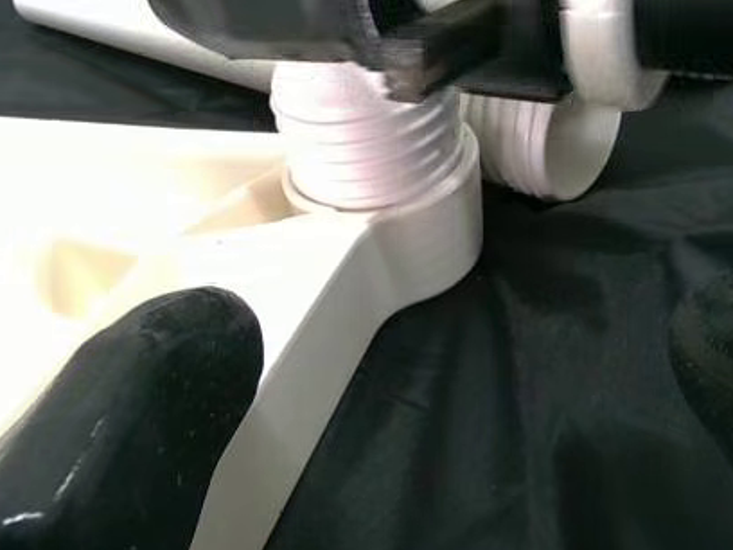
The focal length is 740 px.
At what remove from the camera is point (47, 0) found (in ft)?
1.255

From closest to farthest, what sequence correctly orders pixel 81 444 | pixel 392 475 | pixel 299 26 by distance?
1. pixel 81 444
2. pixel 299 26
3. pixel 392 475

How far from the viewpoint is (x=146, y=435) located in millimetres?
69

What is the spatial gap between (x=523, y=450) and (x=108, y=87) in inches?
10.59

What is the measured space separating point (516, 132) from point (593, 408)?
73mm

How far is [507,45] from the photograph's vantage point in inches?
4.84

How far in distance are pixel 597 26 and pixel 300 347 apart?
8.1 cm

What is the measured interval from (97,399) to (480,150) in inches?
5.68

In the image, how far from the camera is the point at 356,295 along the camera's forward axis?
16.8cm

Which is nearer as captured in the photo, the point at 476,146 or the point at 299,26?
the point at 299,26

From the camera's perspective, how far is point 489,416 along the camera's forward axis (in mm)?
160

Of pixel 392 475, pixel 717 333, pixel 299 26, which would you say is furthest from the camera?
pixel 392 475

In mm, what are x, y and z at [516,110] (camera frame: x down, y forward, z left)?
(-42, 181, -38)

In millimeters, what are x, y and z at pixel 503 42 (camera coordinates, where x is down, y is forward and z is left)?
(-40, 122, -24)

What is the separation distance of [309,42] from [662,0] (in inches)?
2.18

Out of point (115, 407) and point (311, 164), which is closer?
point (115, 407)

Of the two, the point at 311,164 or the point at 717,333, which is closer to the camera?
the point at 717,333

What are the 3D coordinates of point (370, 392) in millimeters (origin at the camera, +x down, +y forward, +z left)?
(28, 173, -2)

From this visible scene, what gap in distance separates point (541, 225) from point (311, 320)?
3.41 inches

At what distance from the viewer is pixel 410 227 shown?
17.3 cm

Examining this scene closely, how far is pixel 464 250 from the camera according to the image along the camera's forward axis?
187mm

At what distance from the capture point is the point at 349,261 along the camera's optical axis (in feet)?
0.531

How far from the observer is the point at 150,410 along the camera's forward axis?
7.0cm
